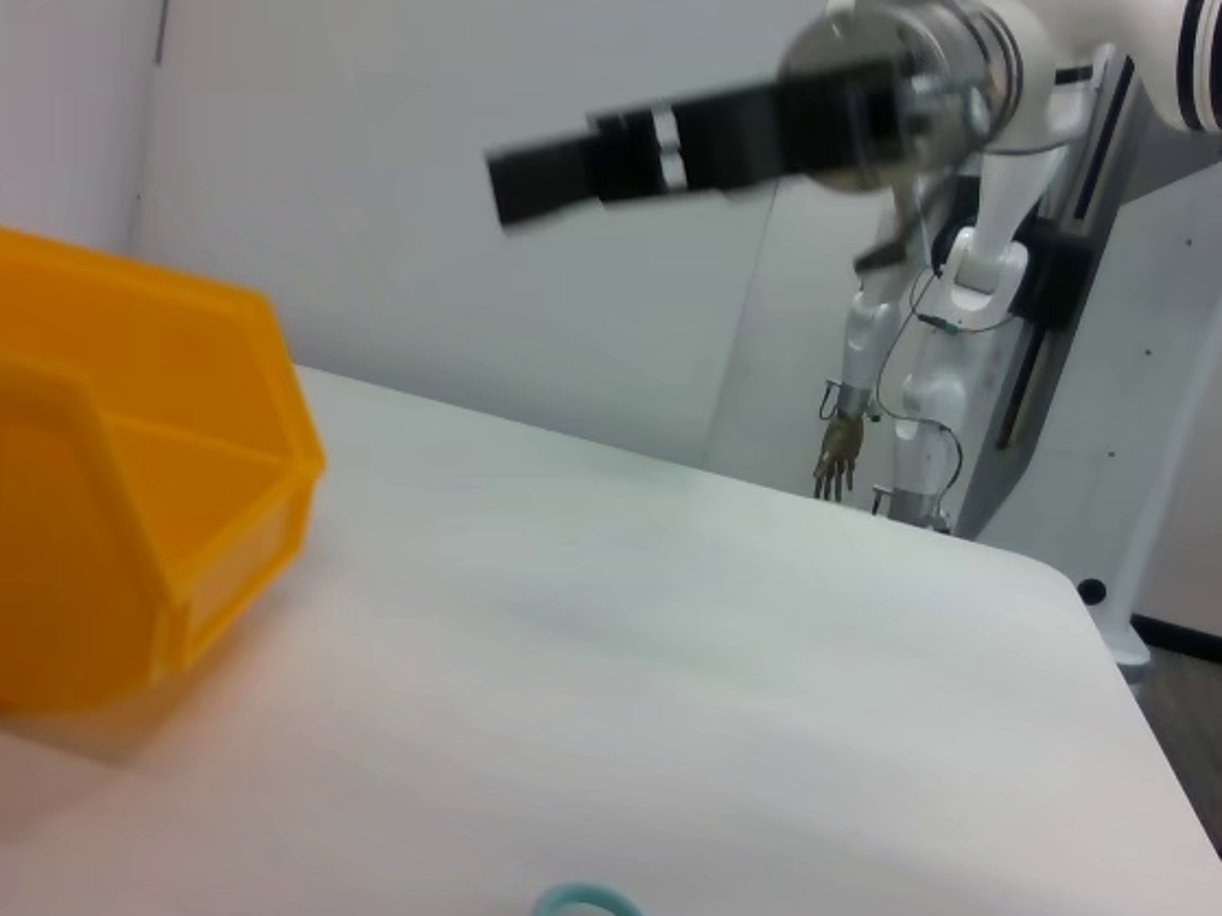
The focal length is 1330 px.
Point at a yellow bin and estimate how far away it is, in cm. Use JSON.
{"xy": [101, 477], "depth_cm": 38.3}
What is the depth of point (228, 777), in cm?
41.6
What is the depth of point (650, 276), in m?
0.827
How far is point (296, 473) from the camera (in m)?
0.500
